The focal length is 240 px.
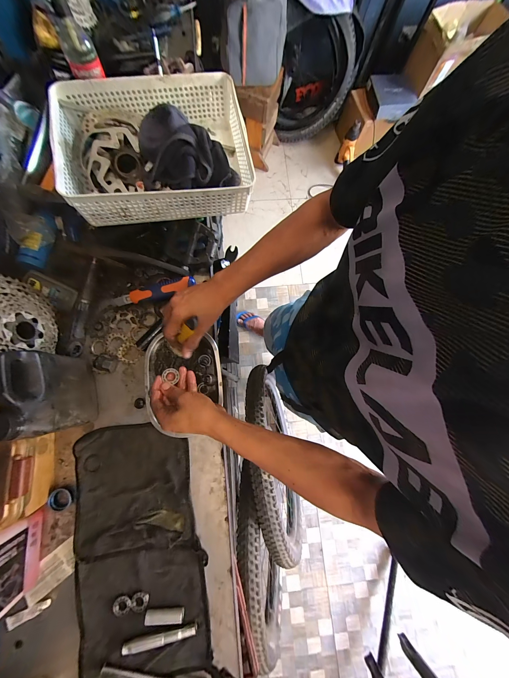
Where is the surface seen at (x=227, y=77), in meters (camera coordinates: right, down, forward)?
(-0.051, -0.491, 0.454)

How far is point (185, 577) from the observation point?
0.448 meters

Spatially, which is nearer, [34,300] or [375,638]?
[34,300]

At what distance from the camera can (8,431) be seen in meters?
0.316

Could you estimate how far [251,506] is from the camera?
678 millimetres

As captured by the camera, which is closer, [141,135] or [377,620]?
[141,135]

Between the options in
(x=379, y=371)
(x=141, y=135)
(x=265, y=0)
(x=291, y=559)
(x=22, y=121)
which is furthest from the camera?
(x=265, y=0)

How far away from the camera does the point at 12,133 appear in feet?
1.752

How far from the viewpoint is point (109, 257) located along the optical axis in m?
0.481

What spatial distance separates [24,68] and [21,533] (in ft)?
3.144

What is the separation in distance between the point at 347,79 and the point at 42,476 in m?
2.199

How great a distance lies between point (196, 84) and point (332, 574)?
72.67 inches

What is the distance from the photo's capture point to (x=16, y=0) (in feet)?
1.783

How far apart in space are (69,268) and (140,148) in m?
0.291

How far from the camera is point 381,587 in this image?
1.168 meters

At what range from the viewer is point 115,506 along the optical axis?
46.4 centimetres

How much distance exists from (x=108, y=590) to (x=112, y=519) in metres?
0.116

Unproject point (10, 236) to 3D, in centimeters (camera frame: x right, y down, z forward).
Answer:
(-48.0, -20.1, 47.5)

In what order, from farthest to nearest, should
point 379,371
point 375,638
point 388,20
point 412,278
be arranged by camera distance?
point 388,20, point 375,638, point 379,371, point 412,278

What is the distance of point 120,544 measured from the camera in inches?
17.76

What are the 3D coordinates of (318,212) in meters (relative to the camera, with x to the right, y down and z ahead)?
(0.098, -0.194, 0.369)

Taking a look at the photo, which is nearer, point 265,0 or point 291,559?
point 291,559

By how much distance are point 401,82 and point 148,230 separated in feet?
6.039
